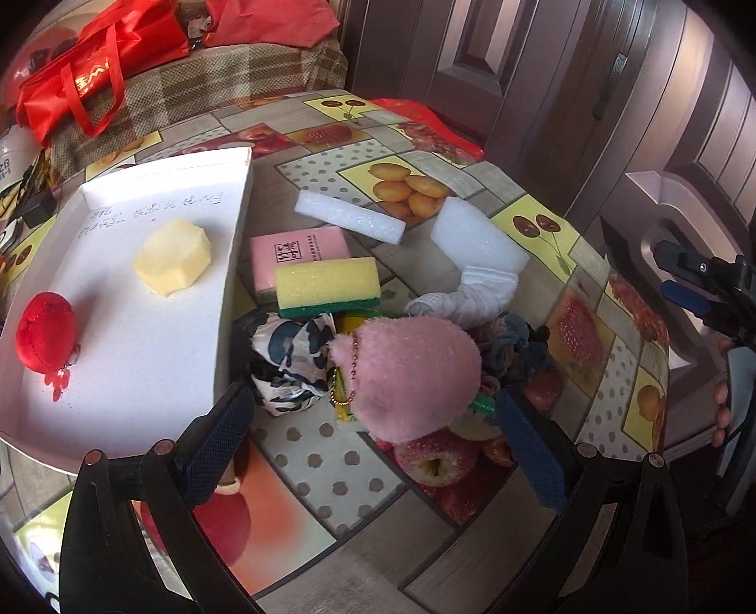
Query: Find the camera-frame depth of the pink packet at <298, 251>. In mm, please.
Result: 201 millimetres
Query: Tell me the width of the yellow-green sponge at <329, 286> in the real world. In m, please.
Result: 0.03 metres
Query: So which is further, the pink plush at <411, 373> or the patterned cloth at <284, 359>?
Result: the patterned cloth
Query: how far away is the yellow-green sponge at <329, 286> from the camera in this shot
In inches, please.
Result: 6 inches
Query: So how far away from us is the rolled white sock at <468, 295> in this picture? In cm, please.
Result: 19 centimetres
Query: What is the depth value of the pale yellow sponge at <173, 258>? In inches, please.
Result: 7 inches
